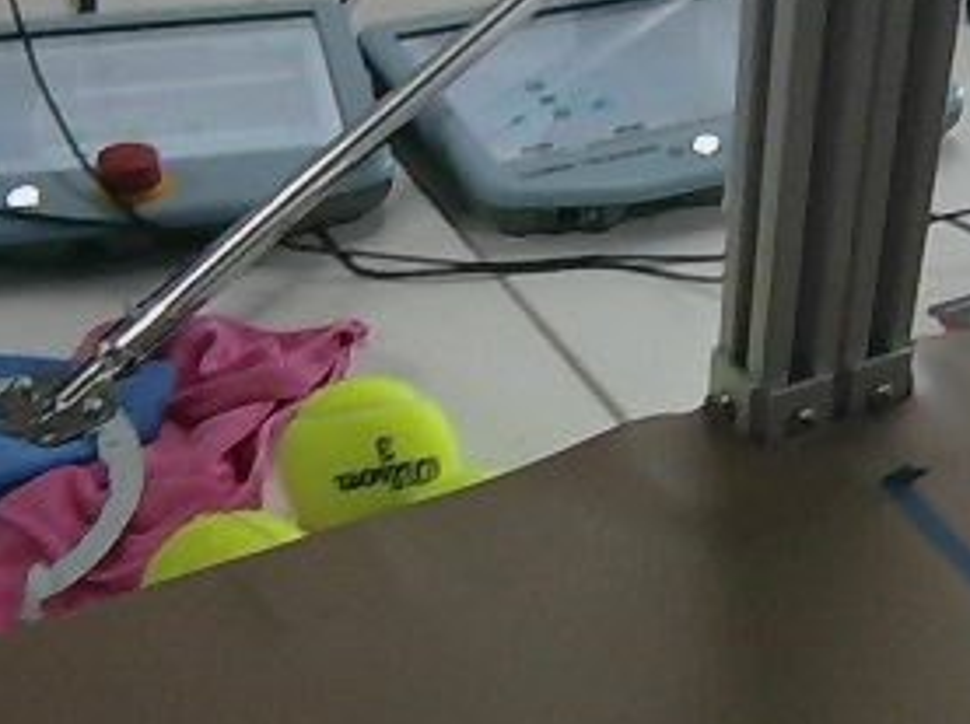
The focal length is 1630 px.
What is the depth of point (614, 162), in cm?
89.1
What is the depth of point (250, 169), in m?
0.853
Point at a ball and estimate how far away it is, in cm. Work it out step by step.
Pixel: (211, 533)
Edge pixels: (148, 559), (281, 517)
Size in pixels = sqrt((281 - 148)^2 + (559 - 517)^2) = 139 px
Actual size: about 4.8 cm
Depth = focal length * actual size / size in pixels = 1630 * 4.8 / 139 = 56.3 cm
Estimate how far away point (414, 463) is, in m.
0.626
